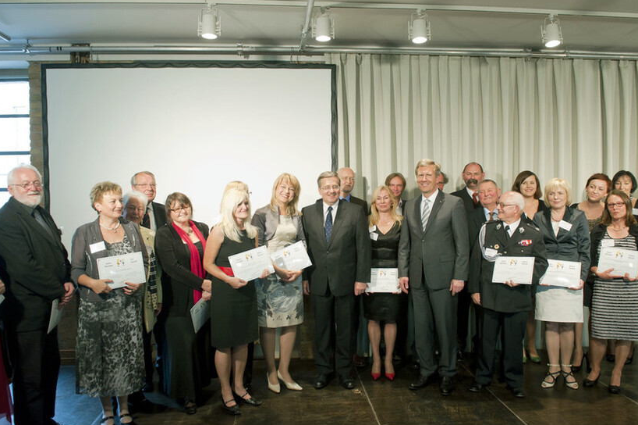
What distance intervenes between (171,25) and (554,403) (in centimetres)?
458

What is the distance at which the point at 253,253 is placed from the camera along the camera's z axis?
3.26 m

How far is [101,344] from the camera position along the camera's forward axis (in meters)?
2.96

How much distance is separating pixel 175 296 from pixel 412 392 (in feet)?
6.52

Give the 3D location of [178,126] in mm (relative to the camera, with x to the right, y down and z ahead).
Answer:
(-1439, -878, 4797)

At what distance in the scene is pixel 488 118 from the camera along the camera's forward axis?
5210 mm

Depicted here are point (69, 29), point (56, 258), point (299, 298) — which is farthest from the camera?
point (69, 29)

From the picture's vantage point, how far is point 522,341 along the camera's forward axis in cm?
353

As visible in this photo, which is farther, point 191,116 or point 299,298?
point 191,116

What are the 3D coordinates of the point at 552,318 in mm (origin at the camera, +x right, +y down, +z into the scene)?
(1843, 834, 3611)

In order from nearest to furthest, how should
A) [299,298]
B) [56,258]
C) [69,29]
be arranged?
[56,258], [299,298], [69,29]

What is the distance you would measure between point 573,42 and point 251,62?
3481 millimetres

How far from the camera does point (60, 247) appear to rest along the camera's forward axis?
2.96m

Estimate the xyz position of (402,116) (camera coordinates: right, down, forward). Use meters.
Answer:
(0.92, -1.06, 5.13)

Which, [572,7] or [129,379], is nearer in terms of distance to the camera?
[129,379]

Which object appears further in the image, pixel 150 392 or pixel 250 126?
pixel 250 126

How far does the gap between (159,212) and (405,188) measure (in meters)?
2.58

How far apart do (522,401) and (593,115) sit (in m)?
3.57

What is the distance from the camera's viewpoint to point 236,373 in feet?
11.3

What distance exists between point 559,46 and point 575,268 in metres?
2.88

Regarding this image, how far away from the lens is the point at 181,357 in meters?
3.33

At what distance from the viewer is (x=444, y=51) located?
499 cm

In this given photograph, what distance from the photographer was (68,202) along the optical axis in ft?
15.4
